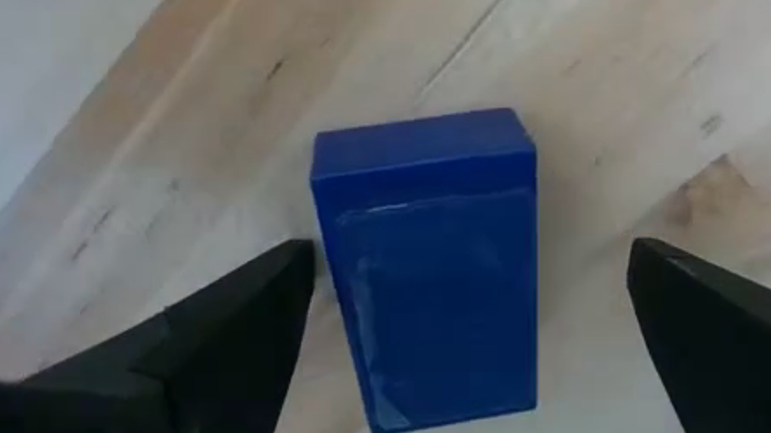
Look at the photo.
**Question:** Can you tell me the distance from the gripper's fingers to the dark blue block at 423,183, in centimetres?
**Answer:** 2.9 cm.

